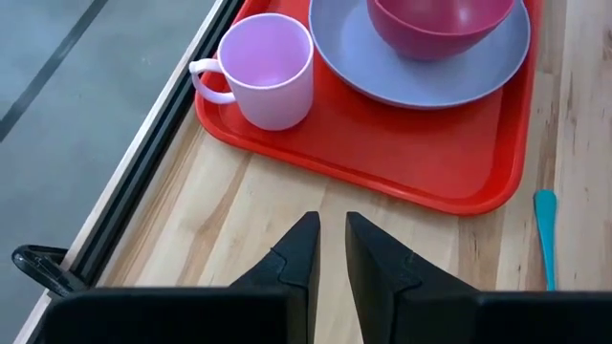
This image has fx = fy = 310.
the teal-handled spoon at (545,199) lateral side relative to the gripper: Right
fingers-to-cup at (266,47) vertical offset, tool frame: 7.0 centimetres up
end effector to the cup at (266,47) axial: 24.0 centimetres
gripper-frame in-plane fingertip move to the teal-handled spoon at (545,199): 22.8 centimetres right and 7.3 centimetres down
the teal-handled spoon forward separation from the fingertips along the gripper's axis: 18.6 centimetres
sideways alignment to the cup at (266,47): 5.3 centimetres left
